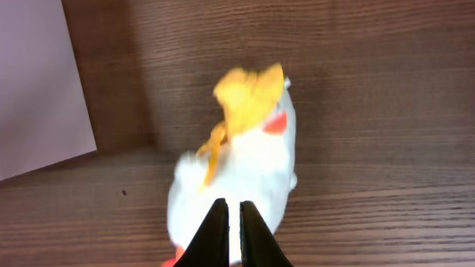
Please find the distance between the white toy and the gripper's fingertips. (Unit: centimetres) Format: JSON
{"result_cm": 6.6}
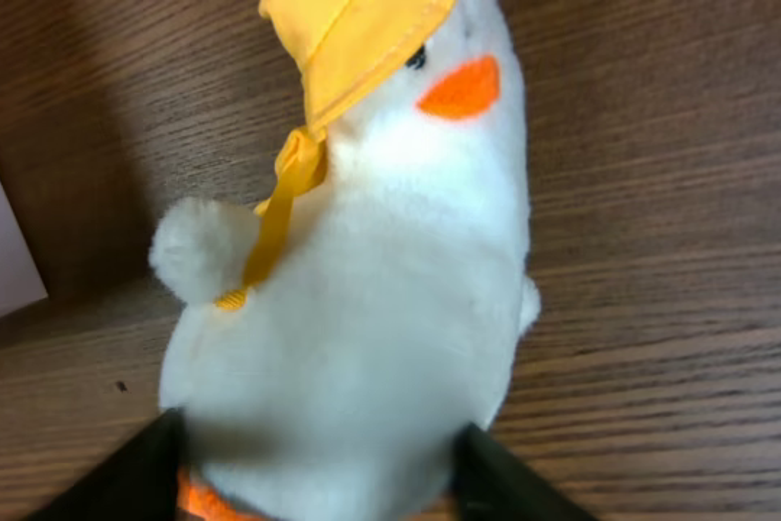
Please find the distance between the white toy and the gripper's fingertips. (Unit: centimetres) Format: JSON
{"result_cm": 2.2}
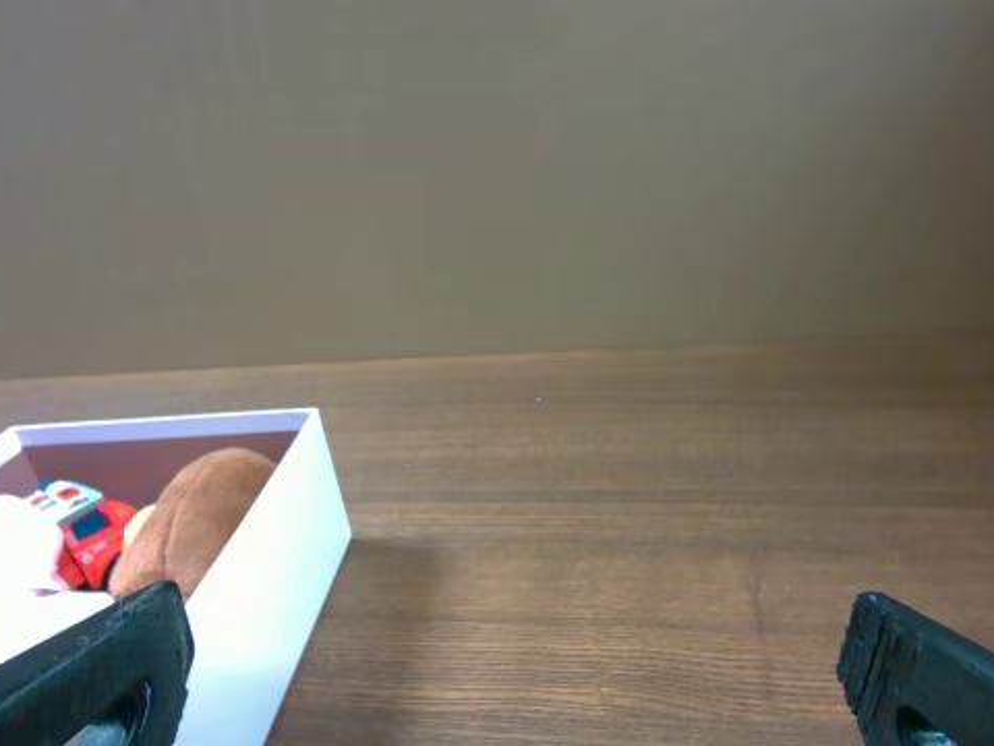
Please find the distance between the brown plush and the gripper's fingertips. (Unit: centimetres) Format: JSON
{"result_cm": 27.1}
